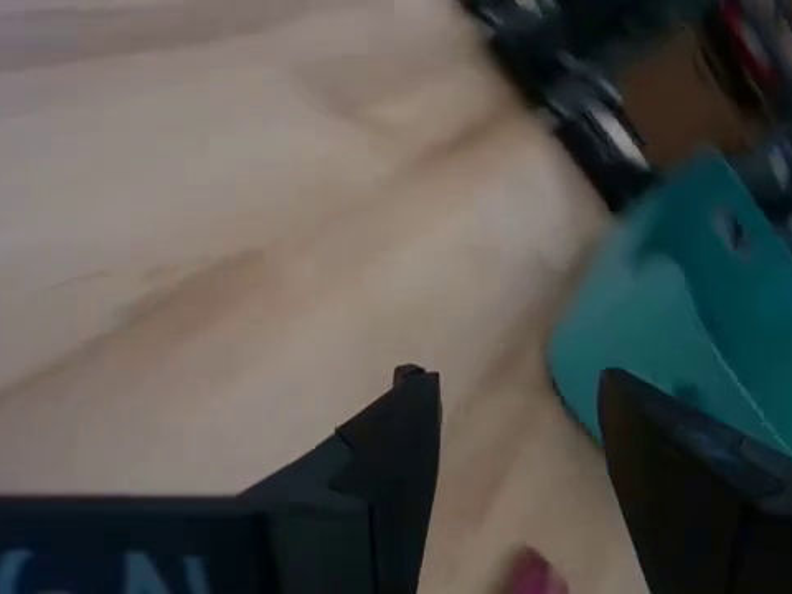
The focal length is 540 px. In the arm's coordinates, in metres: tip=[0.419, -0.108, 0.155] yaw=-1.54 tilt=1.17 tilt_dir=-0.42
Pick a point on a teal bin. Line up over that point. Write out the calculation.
Teal bin: pixel (692, 314)
Where the gripper would land: (202, 529)
Gap right in the picture ≈ 0.174 m
Gap up in the picture ≈ 0.117 m
Picture right, in the arm's axes = (cos(yaw), sin(yaw)) = (cos(-1.54), sin(-1.54)) = (0.031, -1.000)
Picture up, in the arm's axes = (-sin(yaw), cos(yaw)) = (1.000, 0.031)
Move = gap right × picture right + gap up × picture up = 0.174 × (0.031, -1.000) + 0.117 × (1.000, 0.031) = (0.122, -0.170) m
Goal = tip + move = (0.419, -0.108) + (0.122, -0.170) = (0.541, -0.278) m
Length of the move = √(0.122² + (-0.170)²) = 0.209 m
Lined up already (within 0.02 m)? 0.209 ≥ 0.02, so no
